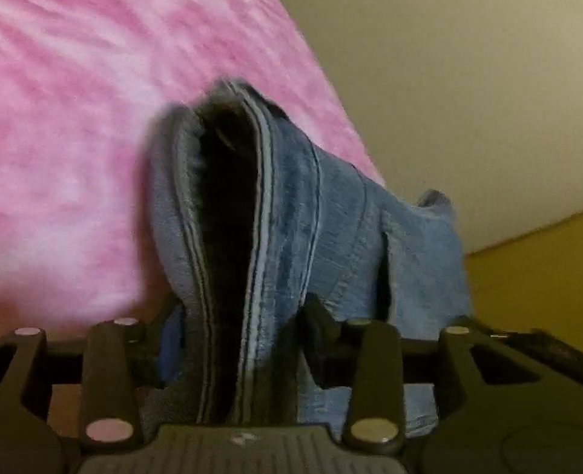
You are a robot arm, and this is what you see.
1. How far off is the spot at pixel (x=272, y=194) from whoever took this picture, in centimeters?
Estimated at 14.0 centimeters.
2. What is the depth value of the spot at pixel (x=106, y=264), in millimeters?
I'd say 157 millimeters.
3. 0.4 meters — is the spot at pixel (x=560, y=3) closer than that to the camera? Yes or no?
no
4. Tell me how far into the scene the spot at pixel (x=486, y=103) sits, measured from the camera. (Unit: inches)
It's 42.2 inches away.
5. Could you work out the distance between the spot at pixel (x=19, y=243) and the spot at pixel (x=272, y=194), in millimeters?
Approximately 87 millimeters.
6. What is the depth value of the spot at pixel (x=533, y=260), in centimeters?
Its depth is about 110.6 centimeters.
